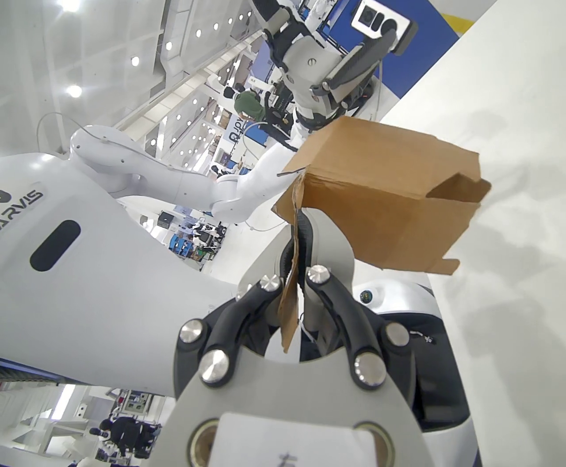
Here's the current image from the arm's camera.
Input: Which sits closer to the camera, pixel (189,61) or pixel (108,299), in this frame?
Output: Pixel (189,61) and pixel (108,299) differ in depth, and the closer of them is pixel (108,299).
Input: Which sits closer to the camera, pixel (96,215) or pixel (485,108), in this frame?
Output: Pixel (96,215) and pixel (485,108) differ in depth, and the closer of them is pixel (96,215).
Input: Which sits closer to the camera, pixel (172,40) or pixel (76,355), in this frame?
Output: Pixel (172,40) and pixel (76,355) differ in depth, and the closer of them is pixel (76,355).
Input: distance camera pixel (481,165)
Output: The depth of pixel (481,165) is 0.314 m.
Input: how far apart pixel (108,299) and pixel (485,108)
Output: The distance from pixel (108,299) to pixel (485,108) is 0.630 m.
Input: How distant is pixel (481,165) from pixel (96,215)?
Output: In the real scene, pixel (96,215) and pixel (481,165) are separated by 0.554 m, point to point.
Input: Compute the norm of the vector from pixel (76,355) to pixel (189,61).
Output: The vector from pixel (76,355) to pixel (189,61) has a length of 7.295 m.
